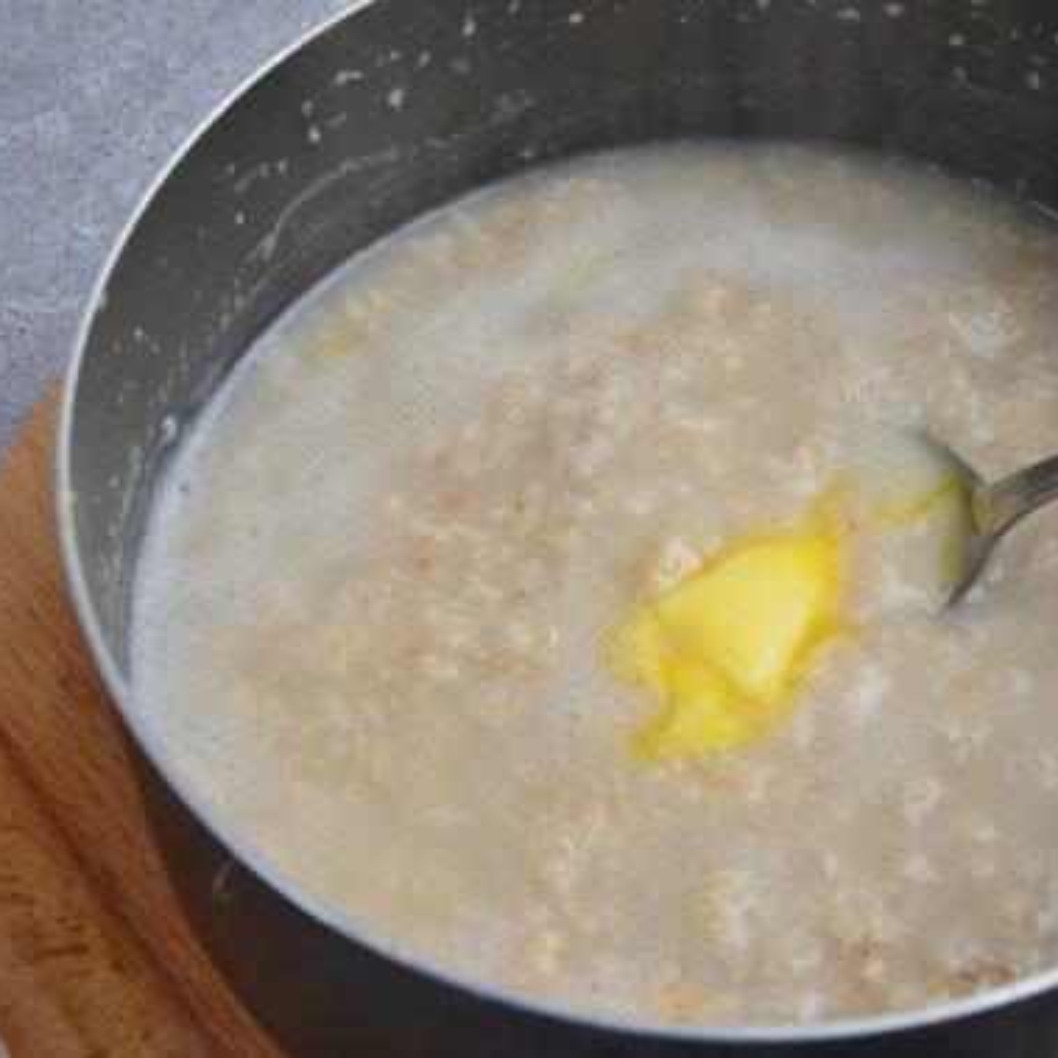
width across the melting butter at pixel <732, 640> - 19mm
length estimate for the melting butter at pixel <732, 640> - 35mm
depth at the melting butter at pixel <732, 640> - 369mm
